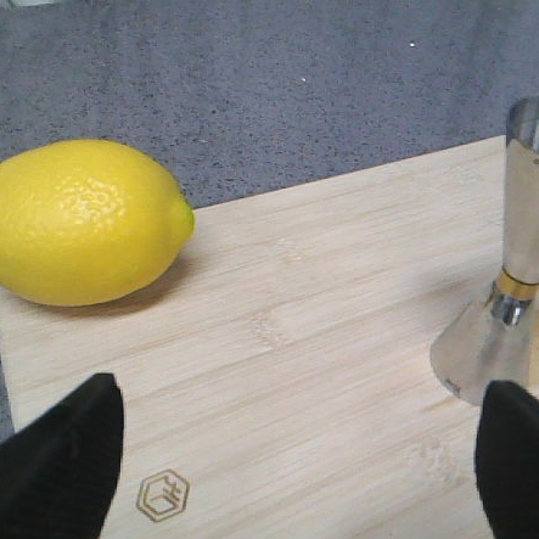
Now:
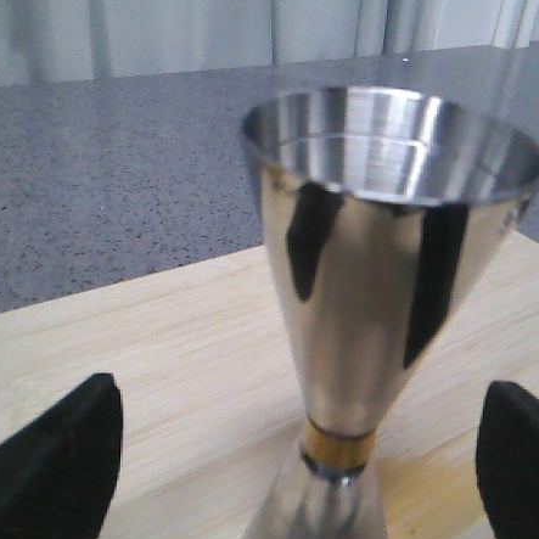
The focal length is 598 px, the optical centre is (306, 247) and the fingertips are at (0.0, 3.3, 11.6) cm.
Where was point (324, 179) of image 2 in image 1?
out of view
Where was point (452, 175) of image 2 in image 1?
out of view
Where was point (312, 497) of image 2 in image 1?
[496, 314]
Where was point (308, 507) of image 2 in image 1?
[493, 320]
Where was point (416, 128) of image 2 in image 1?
out of view
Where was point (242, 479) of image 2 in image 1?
[431, 310]
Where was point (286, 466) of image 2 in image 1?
[480, 297]
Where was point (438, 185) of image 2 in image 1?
out of view
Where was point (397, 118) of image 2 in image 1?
out of view
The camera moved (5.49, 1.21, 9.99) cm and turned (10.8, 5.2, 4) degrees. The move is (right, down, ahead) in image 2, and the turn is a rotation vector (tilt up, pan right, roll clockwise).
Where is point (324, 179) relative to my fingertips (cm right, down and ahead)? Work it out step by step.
Same point in image 1: out of view, so can't triangulate
Depth by eye ≈ 10.2 cm
Right of the camera = (x - centre x) * depth / focal length = (324 - 306) * 10.2 / 598 = 0.3 cm
Down from the camera = (y - centre y) * depth / focal length = (179 - 247) * 10.2 / 598 = -1.2 cm
Offset = (right, down, depth) - fingertips = (0.3, -1.2, 10.2) - (0.0, 3.3, 11.6) = (0.3, -4.5, -1.4) cm
Between the fingers? no
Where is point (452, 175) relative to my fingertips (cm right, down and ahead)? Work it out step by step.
Same point in image 1: out of view, so can't triangulate
Depth by eye ≈ 10.1 cm
Right of the camera = (x - centre x) * depth / focal length = (452 - 306) * 10.1 / 598 = 2.5 cm
Down from the camera = (y - centre y) * depth / focal length = (175 - 247) * 10.1 / 598 = -1.2 cm
Offset = (right, down, depth) - fingertips = (2.5, -1.2, 10.1) - (0.0, 3.3, 11.6) = (2.5, -4.5, -1.5) cm
Between the fingers? no
